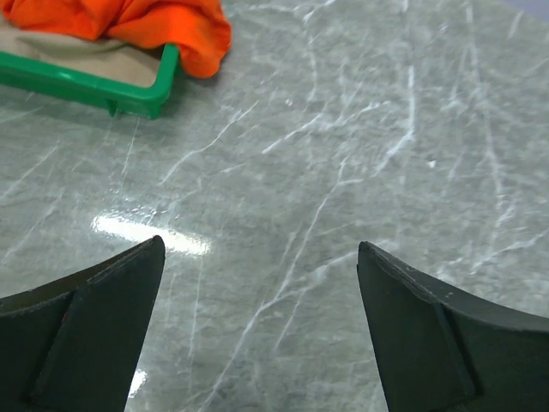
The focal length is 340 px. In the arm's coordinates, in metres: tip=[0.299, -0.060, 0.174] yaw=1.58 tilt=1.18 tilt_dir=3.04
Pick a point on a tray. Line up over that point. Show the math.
Tray: pixel (81, 84)
Going straight down, the gripper lands at: (219, 277)
Error right in the picture: about -0.117 m
Error up in the picture: about 0.132 m
Picture right, in the arm's axes = (cos(yaw), sin(yaw)) = (cos(1.58), sin(1.58)) = (-0.009, 1.000)
Picture up, in the arm's axes = (-sin(yaw), cos(yaw)) = (-1.000, -0.009)
Move = error right * picture right + error up * picture up = -0.117 * (-0.009, 1.000) + 0.132 * (-1.000, -0.009) = (-0.131, -0.118) m
Goal = tip + move = (0.299, -0.060) + (-0.131, -0.118) = (0.168, -0.178) m
Length of the move = sqrt((-0.131)^2 + (-0.118)^2) = 0.176 m
Lined up before the move (within 0.02 m)? 0.176 >= 0.02, so no
